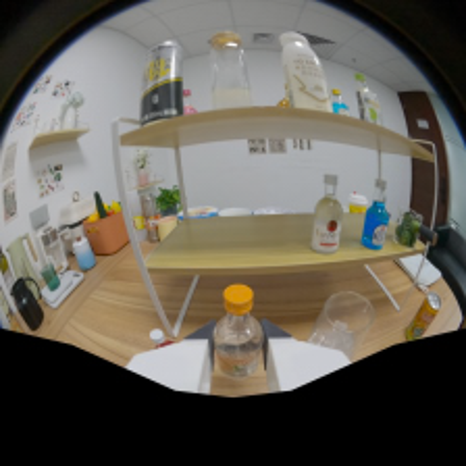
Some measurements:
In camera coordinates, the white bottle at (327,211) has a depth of 7.5 in.
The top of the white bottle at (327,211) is 9.9 in above the work surface.
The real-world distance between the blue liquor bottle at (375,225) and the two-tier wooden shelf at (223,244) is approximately 8.7 in.
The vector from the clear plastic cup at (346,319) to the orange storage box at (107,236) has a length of 28.7 in.
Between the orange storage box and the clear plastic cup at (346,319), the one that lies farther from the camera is the orange storage box.
